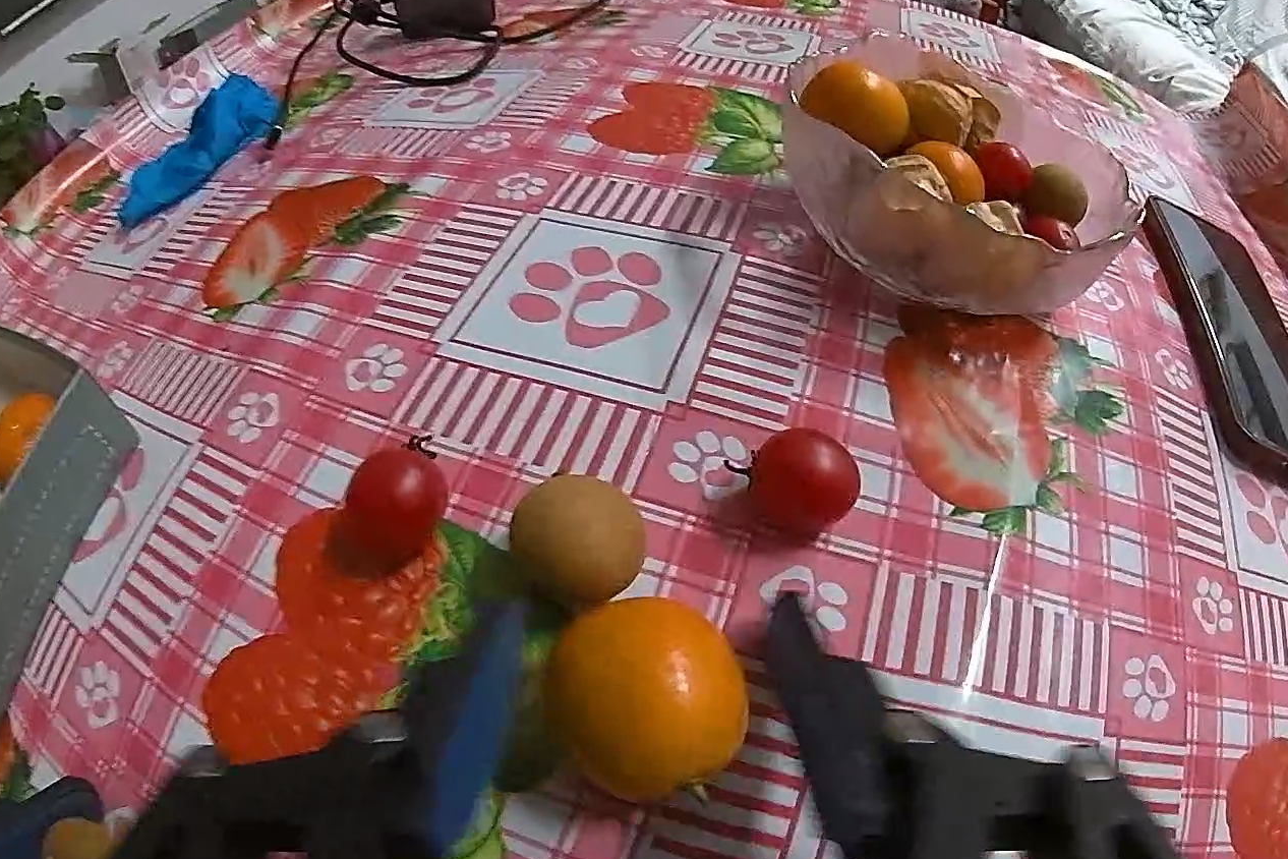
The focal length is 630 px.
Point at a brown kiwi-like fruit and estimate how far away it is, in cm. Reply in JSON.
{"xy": [577, 537], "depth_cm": 11.3}
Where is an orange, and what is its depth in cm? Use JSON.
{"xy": [645, 693], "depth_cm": 8.9}
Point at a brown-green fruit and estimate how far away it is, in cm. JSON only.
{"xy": [1057, 192], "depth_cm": 16.6}
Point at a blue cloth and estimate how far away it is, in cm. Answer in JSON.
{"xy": [238, 110], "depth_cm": 24.7}
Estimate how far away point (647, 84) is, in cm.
26.3
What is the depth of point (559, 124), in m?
0.241
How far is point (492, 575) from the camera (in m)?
0.131
